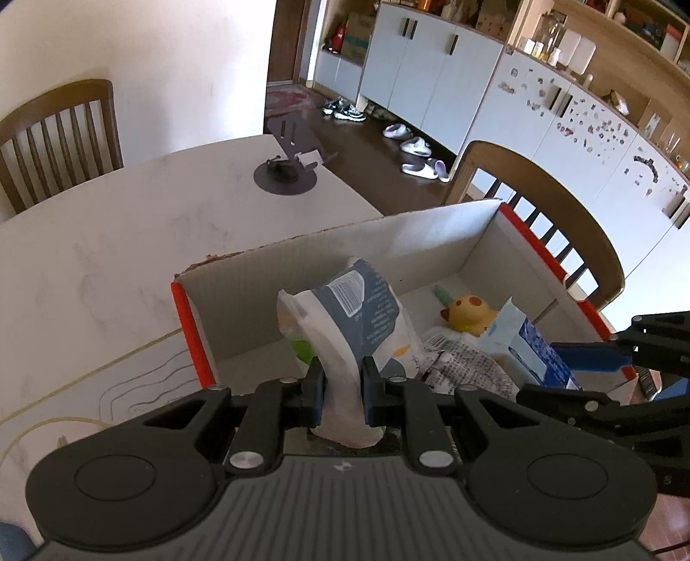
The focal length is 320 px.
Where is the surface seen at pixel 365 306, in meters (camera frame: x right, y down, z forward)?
(0.011, 0.009, 0.151)

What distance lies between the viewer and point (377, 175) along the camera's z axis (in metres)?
1.83

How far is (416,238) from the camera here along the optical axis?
24.6 centimetres

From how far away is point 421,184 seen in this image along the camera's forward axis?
186.8 centimetres

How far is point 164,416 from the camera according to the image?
0.07 metres

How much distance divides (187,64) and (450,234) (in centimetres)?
101.7

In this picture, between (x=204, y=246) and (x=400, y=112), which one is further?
(x=400, y=112)

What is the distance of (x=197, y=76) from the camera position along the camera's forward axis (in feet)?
2.68

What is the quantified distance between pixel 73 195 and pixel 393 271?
16.69 inches

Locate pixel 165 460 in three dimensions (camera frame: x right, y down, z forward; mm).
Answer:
(-37, 36, 53)

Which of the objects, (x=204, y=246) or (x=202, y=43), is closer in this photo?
(x=204, y=246)

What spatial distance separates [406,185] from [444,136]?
0.44 metres

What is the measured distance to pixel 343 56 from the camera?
2118 mm

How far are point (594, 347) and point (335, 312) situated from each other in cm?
15.6

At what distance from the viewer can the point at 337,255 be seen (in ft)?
0.69

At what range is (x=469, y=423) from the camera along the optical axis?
0.252 ft

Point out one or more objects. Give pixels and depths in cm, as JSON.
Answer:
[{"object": "dark printed wrapper", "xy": [465, 363], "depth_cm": 22.3}, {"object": "cardboard box", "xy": [302, 260], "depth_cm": 19.8}]

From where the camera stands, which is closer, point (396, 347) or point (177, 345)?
point (396, 347)
